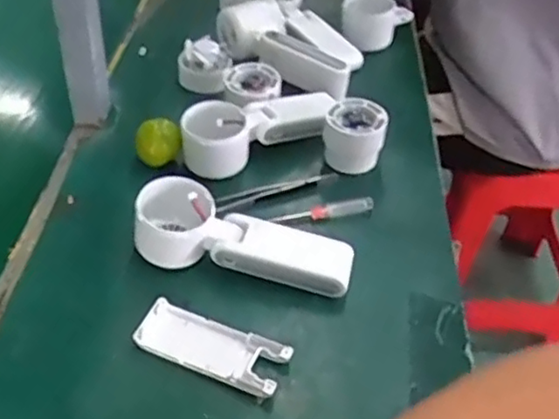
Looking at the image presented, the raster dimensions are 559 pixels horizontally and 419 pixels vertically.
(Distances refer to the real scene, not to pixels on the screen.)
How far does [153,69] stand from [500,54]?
1.751ft

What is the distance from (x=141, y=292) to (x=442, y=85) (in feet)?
2.14

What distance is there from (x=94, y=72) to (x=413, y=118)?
313 millimetres

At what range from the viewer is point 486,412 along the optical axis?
0.983 feet

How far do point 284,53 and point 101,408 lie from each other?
0.41 m

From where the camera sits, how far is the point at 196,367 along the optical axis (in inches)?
17.77

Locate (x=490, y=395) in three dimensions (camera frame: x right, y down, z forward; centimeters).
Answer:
(9.5, 8.4, 30.2)

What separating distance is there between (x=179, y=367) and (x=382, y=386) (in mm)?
139

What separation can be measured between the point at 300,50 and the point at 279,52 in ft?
0.07

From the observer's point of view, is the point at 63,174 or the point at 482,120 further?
the point at 482,120

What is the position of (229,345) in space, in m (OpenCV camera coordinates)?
(-0.036, 0.096, 0.465)

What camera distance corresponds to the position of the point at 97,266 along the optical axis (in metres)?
0.51

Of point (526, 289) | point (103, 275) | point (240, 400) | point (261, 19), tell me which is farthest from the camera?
point (526, 289)

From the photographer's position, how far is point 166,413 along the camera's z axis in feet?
1.41

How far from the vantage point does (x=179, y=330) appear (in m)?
0.47

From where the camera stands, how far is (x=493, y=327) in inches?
49.96

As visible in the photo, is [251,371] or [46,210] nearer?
[251,371]

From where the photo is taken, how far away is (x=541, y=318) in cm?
126.6

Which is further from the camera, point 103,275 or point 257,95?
point 257,95

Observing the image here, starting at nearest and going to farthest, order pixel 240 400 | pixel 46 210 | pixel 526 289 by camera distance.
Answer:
pixel 240 400 < pixel 46 210 < pixel 526 289

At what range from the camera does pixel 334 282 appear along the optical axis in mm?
492

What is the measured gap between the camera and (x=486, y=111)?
0.98 meters

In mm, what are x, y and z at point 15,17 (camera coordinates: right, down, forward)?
(-342, -249, 838)
